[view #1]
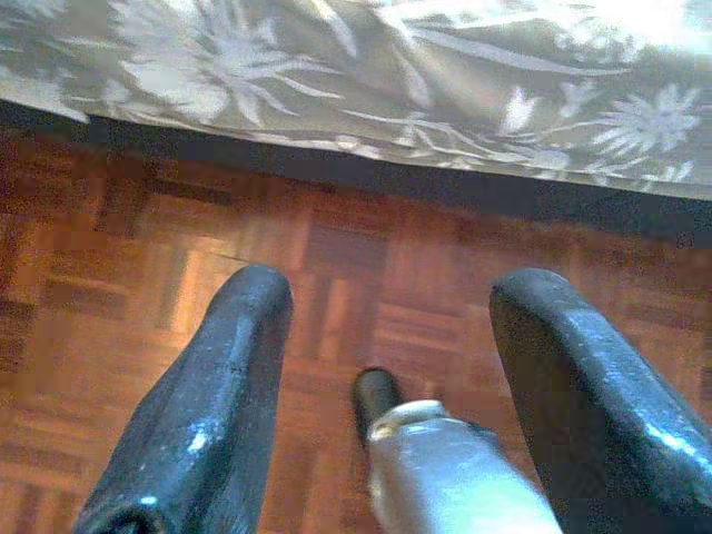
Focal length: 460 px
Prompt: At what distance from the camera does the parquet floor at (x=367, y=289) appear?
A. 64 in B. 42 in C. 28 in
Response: C. 28 in

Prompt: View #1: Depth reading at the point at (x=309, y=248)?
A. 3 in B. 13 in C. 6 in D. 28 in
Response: D. 28 in

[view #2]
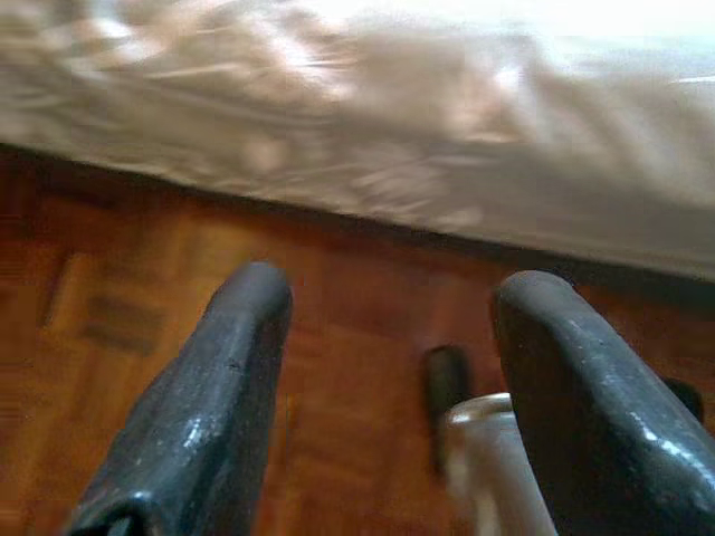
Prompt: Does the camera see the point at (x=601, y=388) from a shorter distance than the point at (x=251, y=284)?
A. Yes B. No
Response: A. Yes

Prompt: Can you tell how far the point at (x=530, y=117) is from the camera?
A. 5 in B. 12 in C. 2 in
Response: B. 12 in

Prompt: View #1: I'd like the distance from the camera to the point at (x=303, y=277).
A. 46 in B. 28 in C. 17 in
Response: B. 28 in

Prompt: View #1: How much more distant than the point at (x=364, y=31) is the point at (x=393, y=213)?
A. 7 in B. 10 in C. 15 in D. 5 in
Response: C. 15 in

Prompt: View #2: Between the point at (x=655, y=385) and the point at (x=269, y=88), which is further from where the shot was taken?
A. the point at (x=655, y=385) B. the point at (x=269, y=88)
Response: B. the point at (x=269, y=88)

